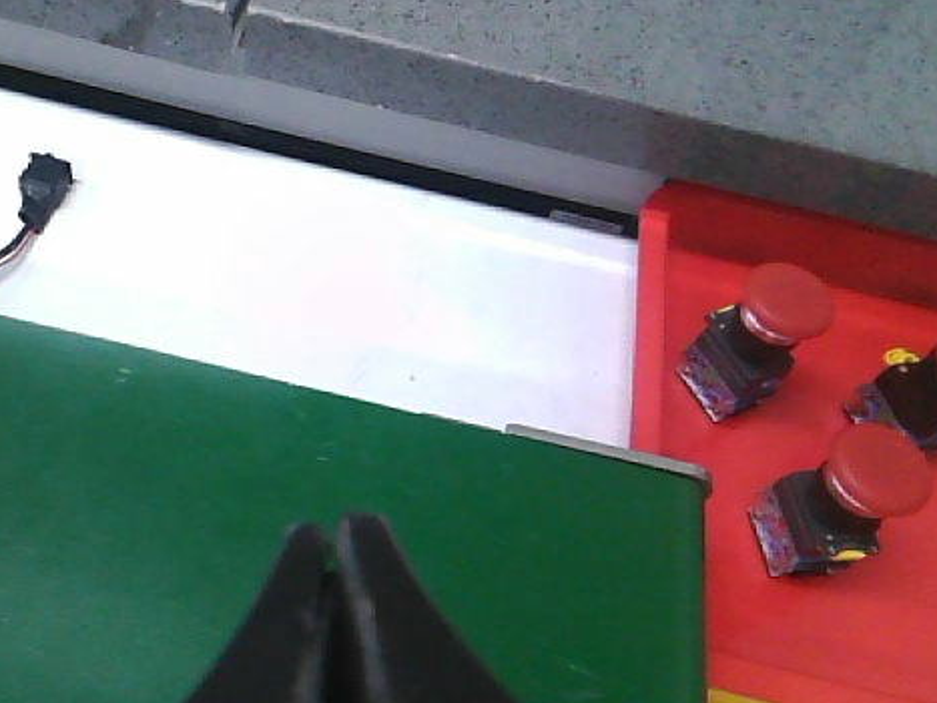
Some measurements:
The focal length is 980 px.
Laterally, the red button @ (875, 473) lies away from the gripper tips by 201 mm right.
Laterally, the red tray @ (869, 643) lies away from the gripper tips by 220 mm right.
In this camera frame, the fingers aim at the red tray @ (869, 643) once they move down.
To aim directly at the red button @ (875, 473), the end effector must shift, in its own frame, down.
